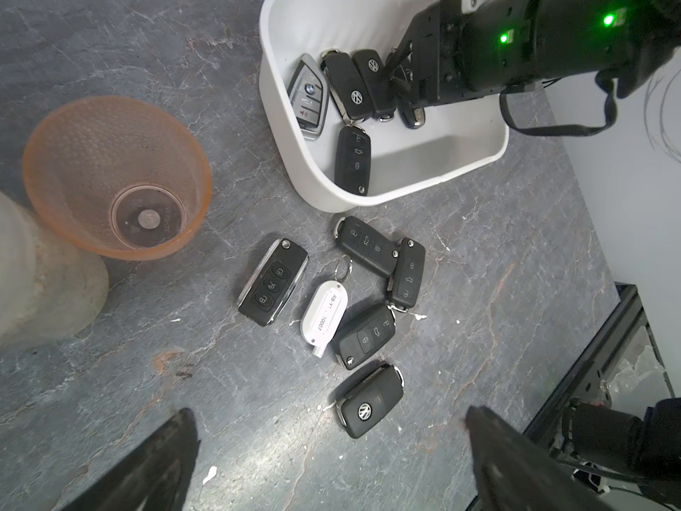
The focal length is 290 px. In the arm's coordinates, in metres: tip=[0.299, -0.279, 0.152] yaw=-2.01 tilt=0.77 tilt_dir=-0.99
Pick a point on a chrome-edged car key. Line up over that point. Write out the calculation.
Chrome-edged car key: pixel (279, 270)
Going straight down, the gripper lands at: (248, 357)
Error right in the image: about 0.018 m
Error up in the image: about 0.063 m
Image right, in the arm's axes = (cos(yaw), sin(yaw)) = (cos(-2.01), sin(-2.01)) = (-0.425, -0.905)
Image up, in the arm's axes = (-sin(yaw), cos(yaw)) = (0.905, -0.425)
Move = error right * image right + error up * image up = 0.018 * (-0.425, -0.905) + 0.063 * (0.905, -0.425) = (0.049, -0.043) m
Target = tip + move = (0.299, -0.279) + (0.049, -0.043) = (0.348, -0.322) m
Length of the move = sqrt(0.049^2 + (-0.043)^2) = 0.065 m
Already lined up (within 0.02 m)? 0.065 >= 0.02, so no
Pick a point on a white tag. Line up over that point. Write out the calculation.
White tag: pixel (327, 304)
Going straight down, the gripper lands at: (248, 357)
Error right in the image: about 0.063 m
Error up in the image: about 0.038 m
Image right, in the arm's axes = (cos(yaw), sin(yaw)) = (cos(-2.01), sin(-2.01)) = (-0.425, -0.905)
Image up, in the arm's axes = (-sin(yaw), cos(yaw)) = (0.905, -0.425)
Move = error right * image right + error up * image up = 0.063 * (-0.425, -0.905) + 0.038 * (0.905, -0.425) = (0.008, -0.073) m
Target = tip + move = (0.299, -0.279) + (0.008, -0.073) = (0.307, -0.352) m
Length of the move = sqrt(0.008^2 + (-0.073)^2) = 0.073 m
Already lined up (within 0.02 m)? 0.073 >= 0.02, so no
